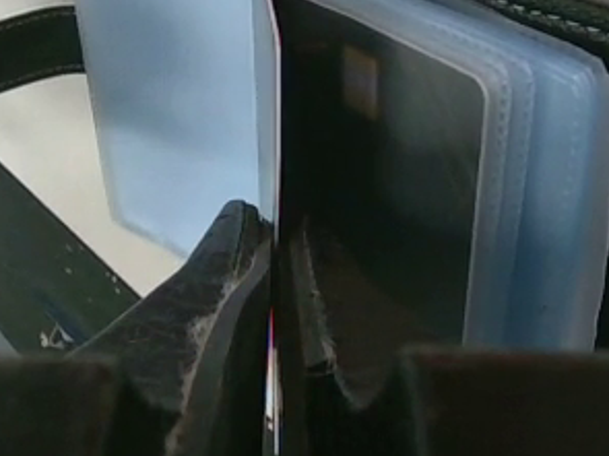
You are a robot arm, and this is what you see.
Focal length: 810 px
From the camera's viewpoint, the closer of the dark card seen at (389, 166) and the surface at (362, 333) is the surface at (362, 333).
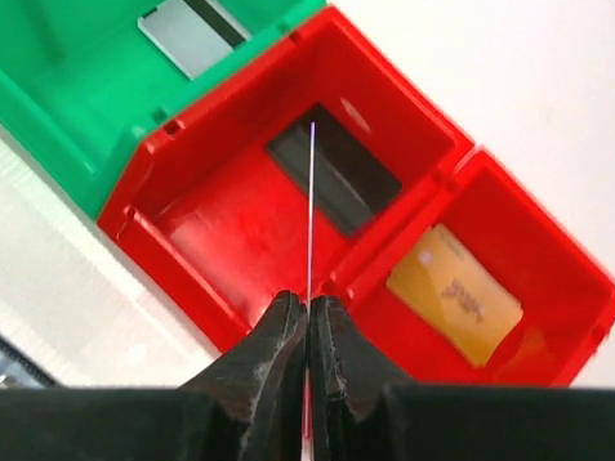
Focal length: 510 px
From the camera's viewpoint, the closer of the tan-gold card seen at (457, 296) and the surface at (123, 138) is the surface at (123, 138).
